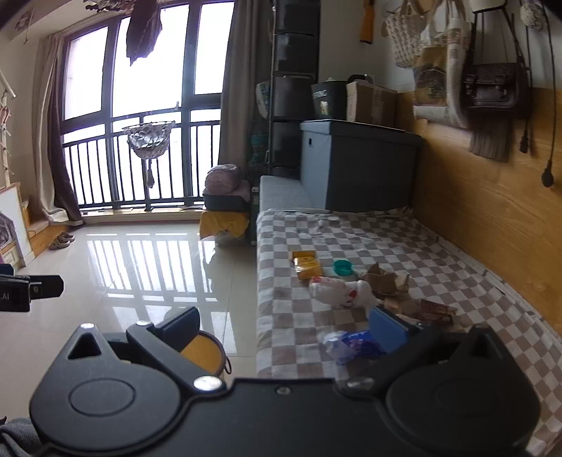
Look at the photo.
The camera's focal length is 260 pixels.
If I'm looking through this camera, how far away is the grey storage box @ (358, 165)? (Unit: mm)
around 900 millimetres
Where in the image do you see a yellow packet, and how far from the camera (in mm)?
(306, 265), 586 millimetres
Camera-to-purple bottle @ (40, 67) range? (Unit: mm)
not in view
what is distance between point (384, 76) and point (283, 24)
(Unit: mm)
around 735 millimetres
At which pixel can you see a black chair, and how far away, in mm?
not in the image
